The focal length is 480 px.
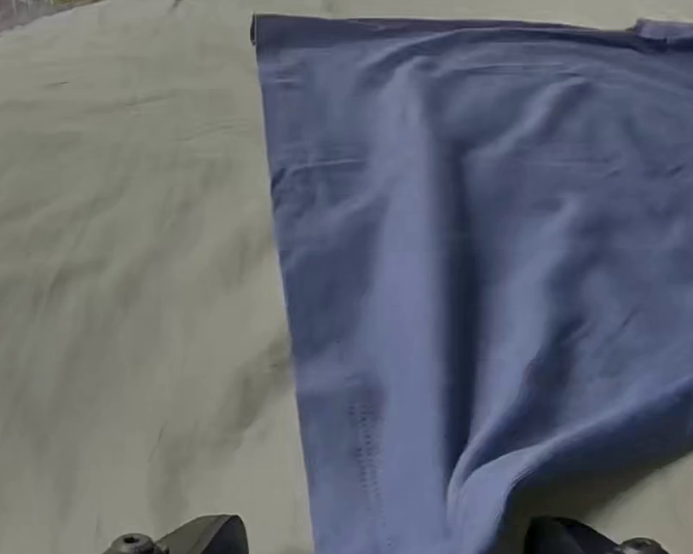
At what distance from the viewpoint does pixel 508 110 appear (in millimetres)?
298

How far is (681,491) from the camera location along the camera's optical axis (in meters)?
0.118

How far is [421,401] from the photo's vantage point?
141 millimetres

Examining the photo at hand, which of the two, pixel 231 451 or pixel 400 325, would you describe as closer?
pixel 231 451

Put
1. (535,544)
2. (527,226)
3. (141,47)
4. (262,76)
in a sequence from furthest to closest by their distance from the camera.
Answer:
(141,47)
(262,76)
(527,226)
(535,544)

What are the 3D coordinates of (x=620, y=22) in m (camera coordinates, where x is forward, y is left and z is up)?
(0.565, -0.385, 0.376)

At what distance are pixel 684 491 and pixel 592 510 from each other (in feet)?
0.109

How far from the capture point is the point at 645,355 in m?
0.150

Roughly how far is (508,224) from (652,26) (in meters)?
0.488

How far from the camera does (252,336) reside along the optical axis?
0.543 feet

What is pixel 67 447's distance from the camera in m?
0.134

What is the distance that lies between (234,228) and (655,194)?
0.715ft

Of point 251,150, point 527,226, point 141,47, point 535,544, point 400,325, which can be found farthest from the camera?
point 141,47

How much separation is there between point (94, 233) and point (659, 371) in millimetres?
249

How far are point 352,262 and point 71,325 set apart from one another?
0.378 ft

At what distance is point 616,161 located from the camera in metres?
0.252

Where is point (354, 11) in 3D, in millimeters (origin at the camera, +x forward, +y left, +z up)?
(517, -4, 312)

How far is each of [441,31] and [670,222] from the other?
0.323 metres

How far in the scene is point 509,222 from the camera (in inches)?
8.11

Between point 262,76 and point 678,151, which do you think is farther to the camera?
point 262,76

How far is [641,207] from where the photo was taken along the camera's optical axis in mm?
217

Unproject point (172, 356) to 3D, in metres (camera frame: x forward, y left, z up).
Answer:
(0.160, 0.060, -0.027)
